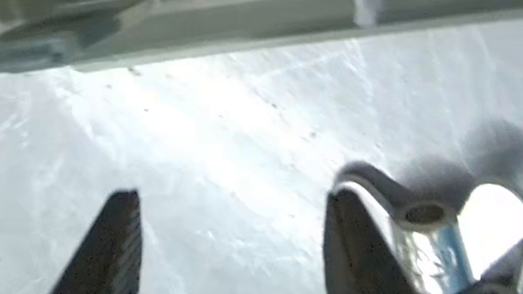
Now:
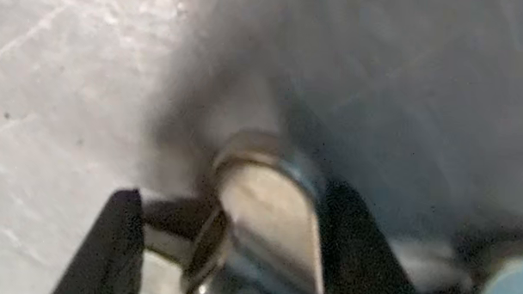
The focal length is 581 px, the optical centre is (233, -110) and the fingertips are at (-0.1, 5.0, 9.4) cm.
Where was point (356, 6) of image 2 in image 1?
[501, 101]
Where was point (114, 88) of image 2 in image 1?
[350, 106]
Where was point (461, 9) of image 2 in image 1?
out of view
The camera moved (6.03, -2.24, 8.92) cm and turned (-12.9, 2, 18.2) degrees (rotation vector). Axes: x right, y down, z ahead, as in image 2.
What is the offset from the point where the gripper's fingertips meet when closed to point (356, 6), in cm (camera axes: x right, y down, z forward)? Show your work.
In image 1: (501, 101)
Lens distortion: small
Corrected for the turn = (501, 101) rotated by (12.9, -2, -18.2) degrees = (497, -122)
Disparity in x = 497 - 356 = 141 px
Pixels from centre = 497 - 233 = 264 px
Depth = (focal length * move right - pixels from centre * move ahead) / disparity = (581 * 6.03 - 264 * 8.92) / 141 = (3503.43 - 2354.88) / 141 = 1148.55 / 141 = 8.1 cm
Right of the camera = (x - centre x) * depth / focal length = (356 - 233) * 8.1 / 581 = 1.7 cm
Down from the camera = (y - centre y) * depth / focal length = (6 - (-110)) * 8.1 / 581 = 1.6 cm
From the fingertips = (right, down, depth) - fingertips = (1.7, 1.6, 8.1) - (-0.1, 5.0, 9.4) = (1.8, -3.4, -1.3) cm
If I closed now, would that point be between the fingertips? no
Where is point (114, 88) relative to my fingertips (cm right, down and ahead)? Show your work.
In image 1: (350, 106)
Lens distortion: small
Corrected for the turn = (350, 106) rotated by (12.9, -2, -18.2) degrees = (362, -73)
Disparity in x = 362 - 114 = 248 px
Pixels from centre = 362 - 233 = 129 px
Depth = (focal length * move right - pixels from centre * move ahead) / disparity = (581 * 6.03 - 129 * 8.92) / 248 = (3503.43 - 1150.68) / 248 = 2352.75 / 248 = 9.5 cm
Right of the camera ~ -1.9 cm
Down from the camera ~ 3.0 cm
From the fingertips = (right, down, depth) - fingertips = (-1.9, 3.0, 9.5) - (-0.1, 5.0, 9.4) = (-1.8, -2.0, 0.1) cm
If I closed now, would that point be between the fingertips? maybe
